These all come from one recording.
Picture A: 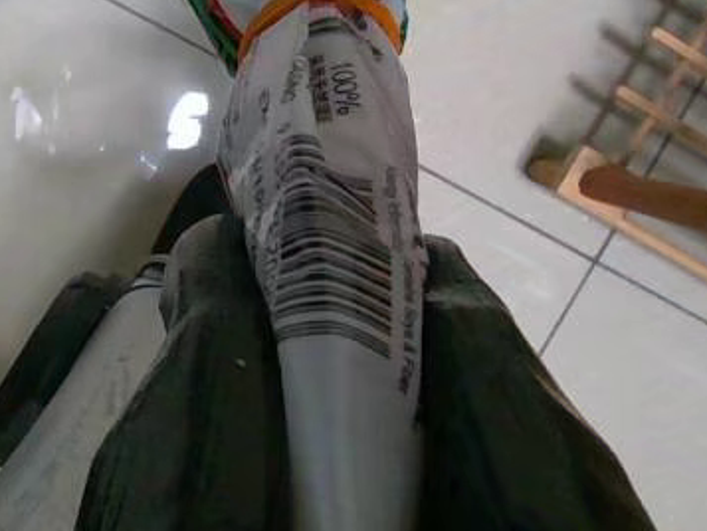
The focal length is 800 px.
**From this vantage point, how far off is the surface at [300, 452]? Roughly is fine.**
63 millimetres

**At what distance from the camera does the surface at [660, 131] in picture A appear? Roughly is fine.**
633 millimetres

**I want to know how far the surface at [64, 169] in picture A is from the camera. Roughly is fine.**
582 millimetres

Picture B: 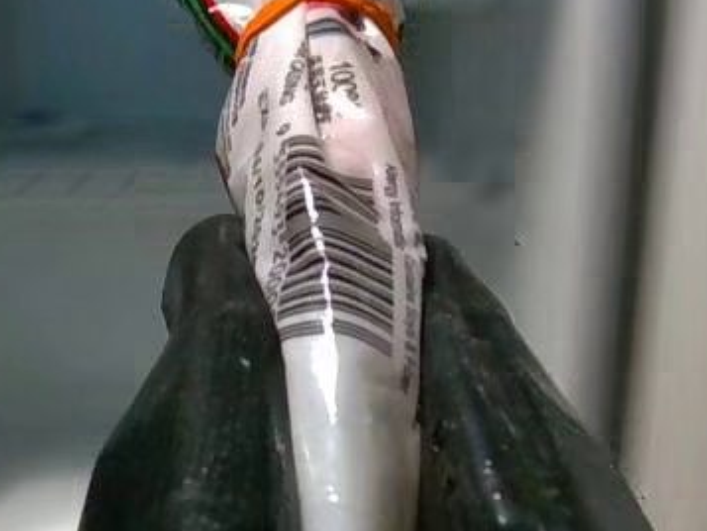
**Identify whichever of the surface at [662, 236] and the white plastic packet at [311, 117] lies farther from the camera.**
the surface at [662, 236]

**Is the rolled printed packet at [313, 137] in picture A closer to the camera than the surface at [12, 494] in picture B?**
yes

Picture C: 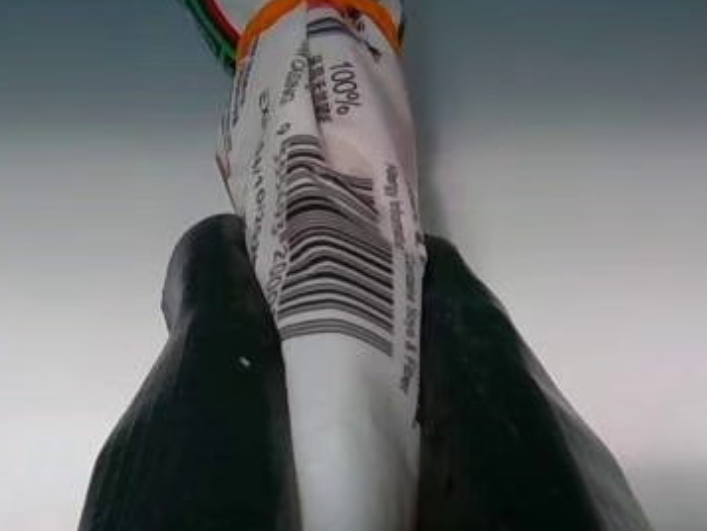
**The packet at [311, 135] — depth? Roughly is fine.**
86 millimetres

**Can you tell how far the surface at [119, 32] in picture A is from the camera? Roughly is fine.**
566 millimetres

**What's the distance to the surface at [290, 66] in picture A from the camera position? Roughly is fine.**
99 millimetres

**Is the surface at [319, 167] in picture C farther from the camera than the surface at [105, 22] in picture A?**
no

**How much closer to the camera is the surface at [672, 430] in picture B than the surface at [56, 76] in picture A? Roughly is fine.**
262 millimetres

